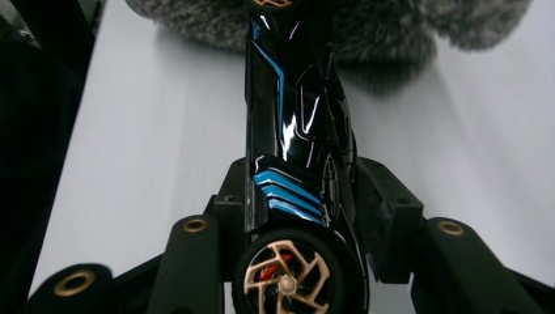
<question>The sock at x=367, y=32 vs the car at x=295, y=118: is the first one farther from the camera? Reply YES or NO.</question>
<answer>YES</answer>
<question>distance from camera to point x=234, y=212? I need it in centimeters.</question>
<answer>7.2 cm</answer>
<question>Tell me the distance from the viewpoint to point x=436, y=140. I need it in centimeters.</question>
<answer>14.9 cm</answer>
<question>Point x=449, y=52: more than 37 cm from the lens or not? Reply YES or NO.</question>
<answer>NO</answer>
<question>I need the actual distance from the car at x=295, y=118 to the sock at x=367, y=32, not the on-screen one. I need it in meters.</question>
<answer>0.106 m</answer>
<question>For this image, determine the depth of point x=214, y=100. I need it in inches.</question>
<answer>6.2 in</answer>
